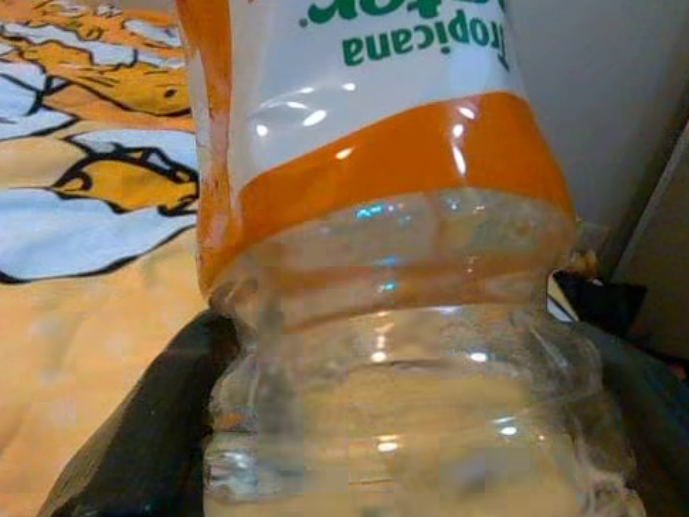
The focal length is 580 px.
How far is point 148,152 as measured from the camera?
408mm

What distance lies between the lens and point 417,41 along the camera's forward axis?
0.069 meters

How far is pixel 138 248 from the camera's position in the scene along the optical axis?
0.987 feet

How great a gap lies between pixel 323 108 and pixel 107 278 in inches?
9.26

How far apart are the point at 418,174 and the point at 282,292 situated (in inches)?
0.87

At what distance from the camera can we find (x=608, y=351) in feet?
0.252

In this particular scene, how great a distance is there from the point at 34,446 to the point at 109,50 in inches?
27.48

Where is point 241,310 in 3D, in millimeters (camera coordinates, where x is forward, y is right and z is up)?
(77, -14, -7)

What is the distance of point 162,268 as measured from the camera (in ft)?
0.945

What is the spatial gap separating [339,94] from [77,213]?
0.968ft

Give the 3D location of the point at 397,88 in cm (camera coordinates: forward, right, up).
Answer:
(6.9, 0.6, 2.0)

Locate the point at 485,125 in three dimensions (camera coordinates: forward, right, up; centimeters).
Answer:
(6.8, 1.7, 1.6)

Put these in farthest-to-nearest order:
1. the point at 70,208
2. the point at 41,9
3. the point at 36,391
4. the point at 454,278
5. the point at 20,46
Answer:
the point at 41,9 → the point at 20,46 → the point at 70,208 → the point at 36,391 → the point at 454,278

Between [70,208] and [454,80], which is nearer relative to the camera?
[454,80]

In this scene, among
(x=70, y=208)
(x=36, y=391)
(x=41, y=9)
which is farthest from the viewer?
(x=41, y=9)

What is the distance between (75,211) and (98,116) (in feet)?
0.590

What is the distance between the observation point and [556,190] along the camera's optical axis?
7.2 cm

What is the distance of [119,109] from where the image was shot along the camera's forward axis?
0.511 metres

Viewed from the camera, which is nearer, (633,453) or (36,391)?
(633,453)

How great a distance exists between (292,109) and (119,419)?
42mm

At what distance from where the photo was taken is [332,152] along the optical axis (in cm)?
6.8

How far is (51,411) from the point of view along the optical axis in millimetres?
201

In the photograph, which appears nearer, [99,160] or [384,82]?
[384,82]
